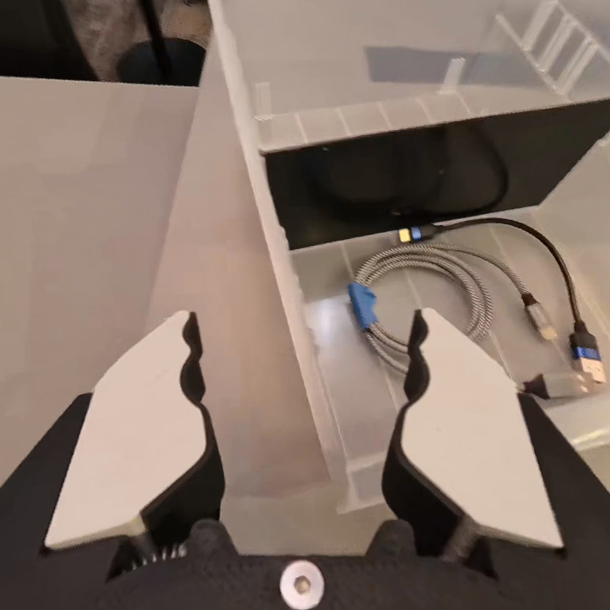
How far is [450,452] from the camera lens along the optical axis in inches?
2.72

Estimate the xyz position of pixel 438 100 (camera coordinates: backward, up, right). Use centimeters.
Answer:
(-31.1, 16.5, 10.9)

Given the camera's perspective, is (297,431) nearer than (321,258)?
Yes

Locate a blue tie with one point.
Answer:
(362, 303)

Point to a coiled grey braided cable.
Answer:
[431,282]

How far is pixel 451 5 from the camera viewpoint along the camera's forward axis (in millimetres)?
266

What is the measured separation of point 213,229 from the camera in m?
0.243

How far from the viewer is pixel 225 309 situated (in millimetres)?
214

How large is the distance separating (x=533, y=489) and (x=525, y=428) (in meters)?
0.016

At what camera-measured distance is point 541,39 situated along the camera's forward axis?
0.802 feet

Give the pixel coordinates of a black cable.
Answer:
(560, 264)

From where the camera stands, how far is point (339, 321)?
0.211 meters

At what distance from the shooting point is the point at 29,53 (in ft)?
2.156

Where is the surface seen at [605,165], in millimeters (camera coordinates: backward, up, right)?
(-215, 78, 174)

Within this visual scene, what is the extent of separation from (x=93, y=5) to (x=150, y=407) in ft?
8.246

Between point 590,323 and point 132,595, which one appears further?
point 590,323

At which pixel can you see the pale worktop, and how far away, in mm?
[19, 213], 398 mm

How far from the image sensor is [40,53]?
65.4 cm

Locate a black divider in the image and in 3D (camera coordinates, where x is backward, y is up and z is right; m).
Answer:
(408, 167), at (-0.193, 0.070, 0.054)

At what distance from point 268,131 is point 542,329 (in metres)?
0.237

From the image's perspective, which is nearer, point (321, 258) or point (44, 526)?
point (44, 526)
